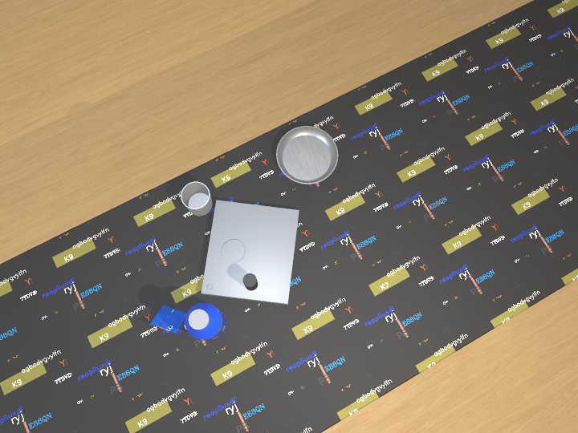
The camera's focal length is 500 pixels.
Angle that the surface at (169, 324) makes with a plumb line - 42 deg
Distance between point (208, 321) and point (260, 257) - 19 centimeters
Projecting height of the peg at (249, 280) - 6 centimeters
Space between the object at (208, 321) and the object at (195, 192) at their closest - 17 centimeters
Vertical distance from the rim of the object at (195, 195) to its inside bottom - 6 centimeters
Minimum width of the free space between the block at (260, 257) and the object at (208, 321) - 2 centimeters
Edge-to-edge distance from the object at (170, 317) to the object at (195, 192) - 17 centimeters
